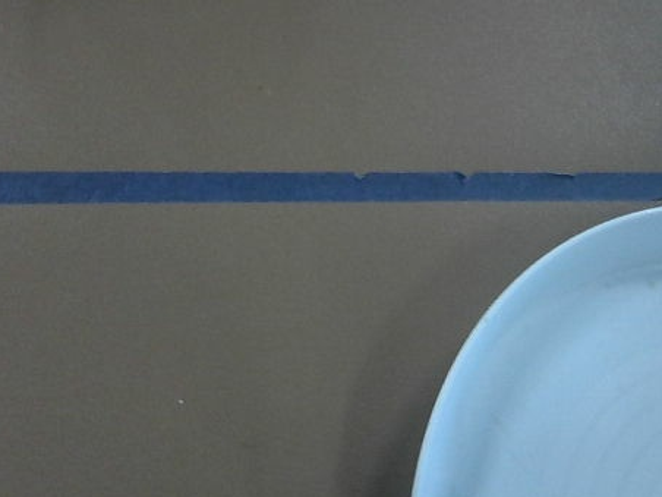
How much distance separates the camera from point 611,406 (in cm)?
18.4

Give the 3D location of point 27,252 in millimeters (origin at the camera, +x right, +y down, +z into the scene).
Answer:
(-82, 1, 191)

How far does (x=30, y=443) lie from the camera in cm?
17.6

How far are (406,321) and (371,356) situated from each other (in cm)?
1.4

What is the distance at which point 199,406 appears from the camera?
0.594 feet

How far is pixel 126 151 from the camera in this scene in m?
0.203

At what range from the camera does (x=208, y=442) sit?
0.178 metres

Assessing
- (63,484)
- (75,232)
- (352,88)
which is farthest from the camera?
(352,88)

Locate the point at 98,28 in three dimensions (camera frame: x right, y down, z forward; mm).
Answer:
(-72, -69, 216)

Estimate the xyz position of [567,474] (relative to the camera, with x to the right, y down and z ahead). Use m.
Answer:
(0.062, 0.059, 0.178)

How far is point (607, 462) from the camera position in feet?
0.587

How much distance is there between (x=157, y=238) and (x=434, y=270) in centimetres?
7.9

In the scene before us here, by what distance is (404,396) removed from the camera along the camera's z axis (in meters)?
0.185

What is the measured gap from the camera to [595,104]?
0.717ft

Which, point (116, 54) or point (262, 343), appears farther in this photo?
point (116, 54)

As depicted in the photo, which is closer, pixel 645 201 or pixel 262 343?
pixel 262 343

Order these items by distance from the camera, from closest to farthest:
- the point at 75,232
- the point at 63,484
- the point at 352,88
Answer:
the point at 63,484
the point at 75,232
the point at 352,88

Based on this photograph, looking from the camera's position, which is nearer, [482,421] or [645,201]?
[482,421]

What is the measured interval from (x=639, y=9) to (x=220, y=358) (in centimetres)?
18.7

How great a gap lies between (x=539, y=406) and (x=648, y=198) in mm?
78

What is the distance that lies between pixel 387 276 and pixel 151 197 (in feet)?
0.233

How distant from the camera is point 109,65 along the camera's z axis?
8.33 inches

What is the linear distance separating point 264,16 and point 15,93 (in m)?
0.078
